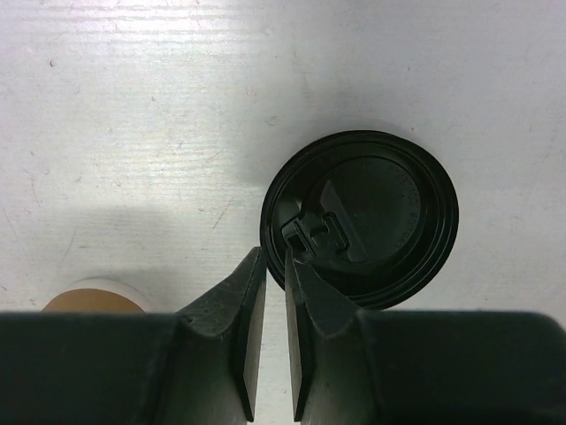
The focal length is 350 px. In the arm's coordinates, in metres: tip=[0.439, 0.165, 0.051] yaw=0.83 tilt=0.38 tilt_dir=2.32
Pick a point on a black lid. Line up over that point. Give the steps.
Black lid: pixel (364, 203)
Where the gripper would land: (273, 239)
Error right in the image ≈ 0.042 m
Error up in the image ≈ 0.015 m
Image right, in the arm's axes = (cos(yaw), sin(yaw)) = (cos(0.83), sin(0.83)) = (0.675, 0.738)
Image up, in the arm's axes = (-sin(yaw), cos(yaw)) = (-0.738, 0.675)
Move = error right * image right + error up * image up = 0.042 * (0.675, 0.738) + 0.015 * (-0.738, 0.675) = (0.017, 0.041) m
Goal = tip + move = (0.439, 0.165) + (0.017, 0.041) = (0.456, 0.206) m
Length of the move = sqrt(0.017^2 + 0.041^2) = 0.044 m
Lined up before moving (within 0.02 m)? 0.044 >= 0.02, so no
